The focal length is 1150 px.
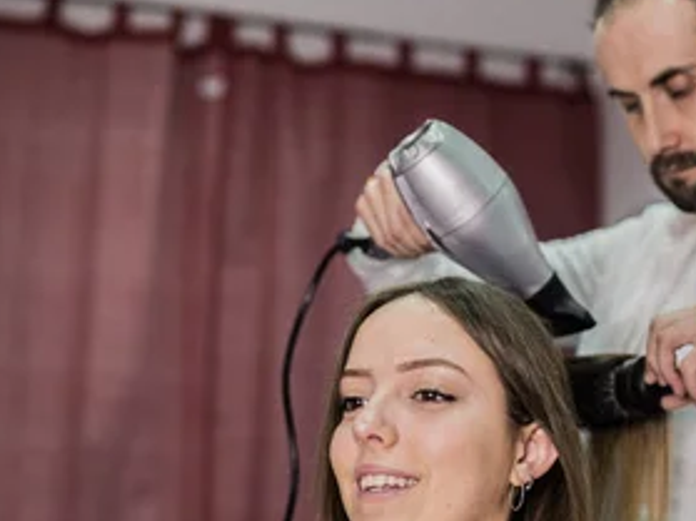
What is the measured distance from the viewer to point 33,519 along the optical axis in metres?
3.21

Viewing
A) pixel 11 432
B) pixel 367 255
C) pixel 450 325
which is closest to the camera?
pixel 450 325

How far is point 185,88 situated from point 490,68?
99 cm

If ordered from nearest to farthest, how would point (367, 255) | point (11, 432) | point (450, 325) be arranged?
point (450, 325) < point (367, 255) < point (11, 432)

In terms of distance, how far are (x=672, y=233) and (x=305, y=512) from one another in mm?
1884

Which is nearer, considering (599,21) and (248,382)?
(599,21)

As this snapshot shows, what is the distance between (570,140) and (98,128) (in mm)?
1492

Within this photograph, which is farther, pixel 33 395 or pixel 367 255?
pixel 33 395

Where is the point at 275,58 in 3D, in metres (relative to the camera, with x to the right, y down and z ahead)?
(-0.22, -0.63, 3.66)

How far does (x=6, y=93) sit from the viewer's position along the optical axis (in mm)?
3478

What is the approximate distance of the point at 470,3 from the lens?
3.74 m

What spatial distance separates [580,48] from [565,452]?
2706 millimetres

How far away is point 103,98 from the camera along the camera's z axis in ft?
11.6

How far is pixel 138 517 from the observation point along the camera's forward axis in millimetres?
3275

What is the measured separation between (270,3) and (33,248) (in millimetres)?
1049

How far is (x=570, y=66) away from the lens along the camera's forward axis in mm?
3801

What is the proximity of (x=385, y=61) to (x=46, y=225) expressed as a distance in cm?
118

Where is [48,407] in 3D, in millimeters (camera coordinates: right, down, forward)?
(-841, 417, 3300)

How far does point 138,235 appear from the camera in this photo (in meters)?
3.45

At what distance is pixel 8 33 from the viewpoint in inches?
138

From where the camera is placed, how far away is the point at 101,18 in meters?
3.63

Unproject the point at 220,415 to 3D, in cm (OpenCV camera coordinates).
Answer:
(-37, 45, 337)

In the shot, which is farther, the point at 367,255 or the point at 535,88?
the point at 535,88
